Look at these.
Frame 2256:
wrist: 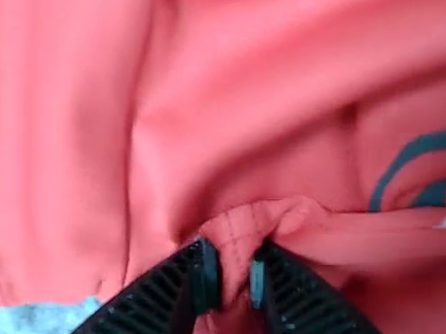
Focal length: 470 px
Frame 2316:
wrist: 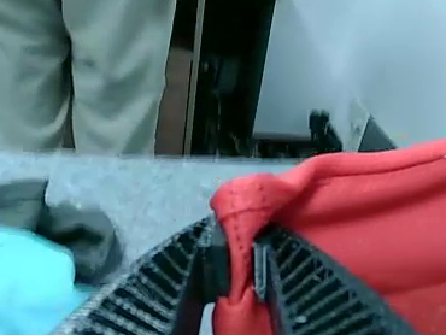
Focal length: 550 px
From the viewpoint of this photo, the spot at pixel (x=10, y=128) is 89.7 cm away.
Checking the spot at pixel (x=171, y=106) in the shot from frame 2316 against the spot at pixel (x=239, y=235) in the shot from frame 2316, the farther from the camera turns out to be the spot at pixel (x=171, y=106) in the shot from frame 2316.
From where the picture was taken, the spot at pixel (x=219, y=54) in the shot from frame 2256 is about 10.3 cm away.
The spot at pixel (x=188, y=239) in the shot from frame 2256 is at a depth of 12.2 cm.
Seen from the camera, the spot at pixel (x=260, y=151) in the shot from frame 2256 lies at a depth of 11.0 cm.
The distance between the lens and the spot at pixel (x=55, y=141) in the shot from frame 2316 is 93.6 cm.
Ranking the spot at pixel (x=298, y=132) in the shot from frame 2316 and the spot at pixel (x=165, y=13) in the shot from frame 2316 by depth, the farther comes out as the spot at pixel (x=298, y=132) in the shot from frame 2316.
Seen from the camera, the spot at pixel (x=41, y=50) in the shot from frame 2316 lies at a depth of 83.4 cm.
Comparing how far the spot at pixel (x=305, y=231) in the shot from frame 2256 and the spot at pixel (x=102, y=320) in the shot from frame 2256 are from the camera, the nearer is the spot at pixel (x=102, y=320) in the shot from frame 2256.
